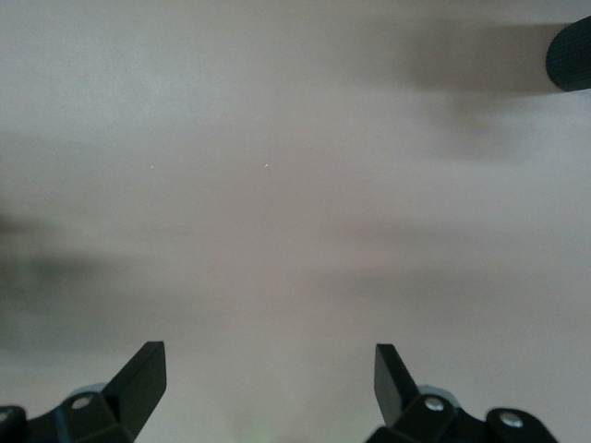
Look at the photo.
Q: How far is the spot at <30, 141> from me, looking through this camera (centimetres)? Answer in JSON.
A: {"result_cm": 52.2}
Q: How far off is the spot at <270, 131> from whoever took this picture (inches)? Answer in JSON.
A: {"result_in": 21.0}
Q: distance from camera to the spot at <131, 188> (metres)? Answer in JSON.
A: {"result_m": 0.544}
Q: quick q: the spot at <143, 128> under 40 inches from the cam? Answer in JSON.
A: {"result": true}
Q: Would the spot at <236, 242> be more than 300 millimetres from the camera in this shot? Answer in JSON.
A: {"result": true}
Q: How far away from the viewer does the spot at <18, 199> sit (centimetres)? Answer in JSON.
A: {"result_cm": 54.1}
